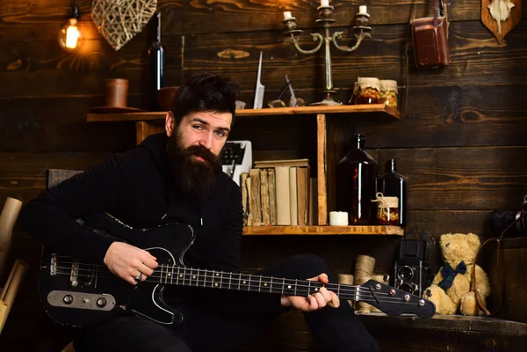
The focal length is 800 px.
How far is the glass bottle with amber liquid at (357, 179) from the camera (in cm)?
307.2
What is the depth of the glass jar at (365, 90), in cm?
304.7
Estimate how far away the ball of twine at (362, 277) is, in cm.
310.7
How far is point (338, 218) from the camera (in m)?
2.98
